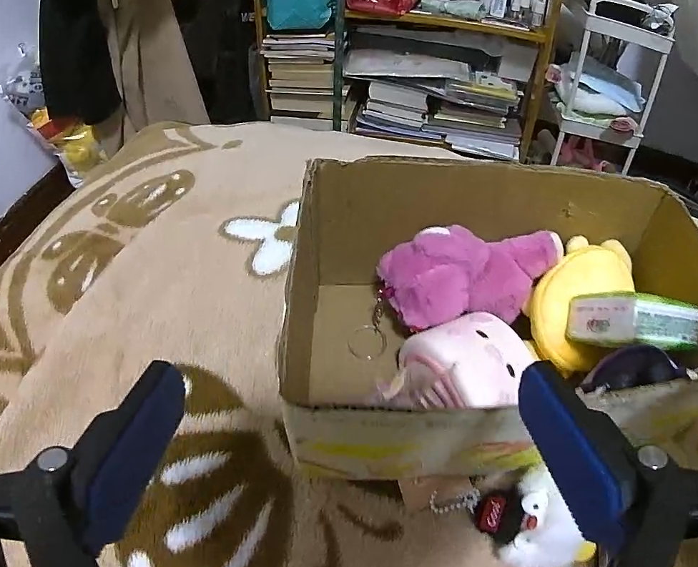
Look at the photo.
The image puts the beige blanket at (107, 318) at a depth of 11.4 inches.
The camera is separated from point (464, 535) by 8.3 inches.
Of point (277, 13) and the cardboard box at (501, 205), the one nearer the lens is the cardboard box at (501, 205).
The z-distance from the camera to point (677, 149) is 43.6 inches.
In this image, the depth of point (665, 295) is roughly 9.7 inches.
